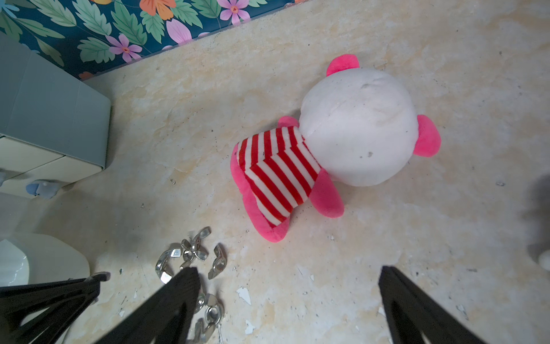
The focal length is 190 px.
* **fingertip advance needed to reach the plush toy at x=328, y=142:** 9.7 cm
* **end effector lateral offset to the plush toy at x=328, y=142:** Right by 4.0 cm
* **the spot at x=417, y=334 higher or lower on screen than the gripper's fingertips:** Lower
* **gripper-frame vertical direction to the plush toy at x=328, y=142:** Up
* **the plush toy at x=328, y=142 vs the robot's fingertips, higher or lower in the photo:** Higher
